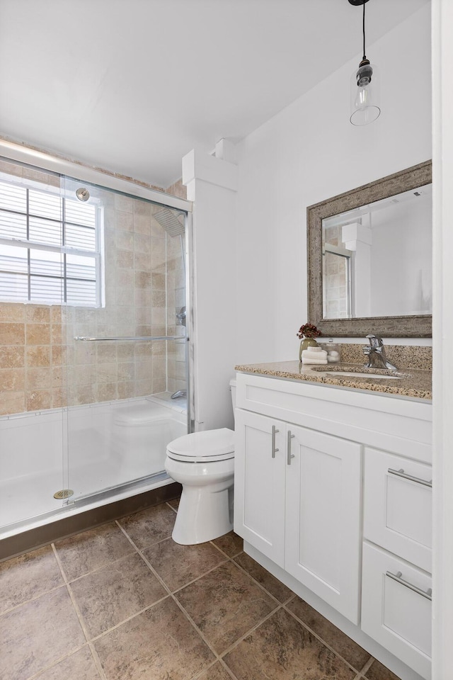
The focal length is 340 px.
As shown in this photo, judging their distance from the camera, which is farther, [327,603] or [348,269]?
[348,269]

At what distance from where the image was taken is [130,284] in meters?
2.10

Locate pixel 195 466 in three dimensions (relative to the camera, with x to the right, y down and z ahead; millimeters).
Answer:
(-154, 634, 1694)

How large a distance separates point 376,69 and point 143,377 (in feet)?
6.44

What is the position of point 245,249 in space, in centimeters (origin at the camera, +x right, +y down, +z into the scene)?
(14, -66, 248)

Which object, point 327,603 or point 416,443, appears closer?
point 416,443

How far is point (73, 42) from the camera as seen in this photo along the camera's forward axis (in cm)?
167

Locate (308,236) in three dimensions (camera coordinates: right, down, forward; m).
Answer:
(0.49, -0.61, 2.00)

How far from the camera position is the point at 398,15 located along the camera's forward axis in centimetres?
154

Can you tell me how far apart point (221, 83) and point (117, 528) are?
2598mm

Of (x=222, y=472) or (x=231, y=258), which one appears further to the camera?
(x=231, y=258)

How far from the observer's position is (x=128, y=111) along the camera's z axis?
2193mm

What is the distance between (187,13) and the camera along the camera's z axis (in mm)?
1536

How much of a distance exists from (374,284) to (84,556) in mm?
1953

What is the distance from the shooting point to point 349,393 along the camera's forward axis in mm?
1160

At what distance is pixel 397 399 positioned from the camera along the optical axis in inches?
40.5

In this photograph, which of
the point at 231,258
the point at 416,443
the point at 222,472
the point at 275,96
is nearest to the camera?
the point at 416,443

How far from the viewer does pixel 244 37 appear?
166 centimetres

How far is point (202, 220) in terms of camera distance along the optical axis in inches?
94.2

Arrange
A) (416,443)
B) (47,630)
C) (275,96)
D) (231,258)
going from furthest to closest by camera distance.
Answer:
(231,258)
(275,96)
(47,630)
(416,443)

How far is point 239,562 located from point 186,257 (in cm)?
183

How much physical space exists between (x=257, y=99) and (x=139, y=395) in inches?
78.9

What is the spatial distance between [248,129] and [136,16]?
1014 millimetres
